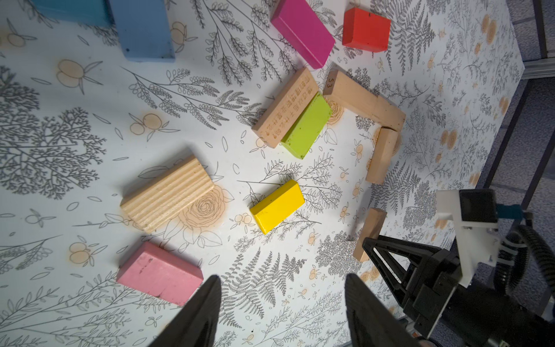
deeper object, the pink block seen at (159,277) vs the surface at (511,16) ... The surface at (511,16).
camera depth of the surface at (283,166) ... 0.215 m.
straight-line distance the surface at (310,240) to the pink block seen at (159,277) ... 0.176 m.
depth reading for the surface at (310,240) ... 0.266 m.
